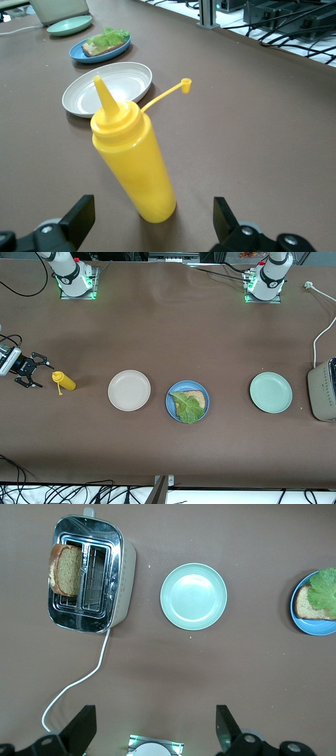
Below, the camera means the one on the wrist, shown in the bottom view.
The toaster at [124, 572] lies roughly 15.2 inches from the fingertips.
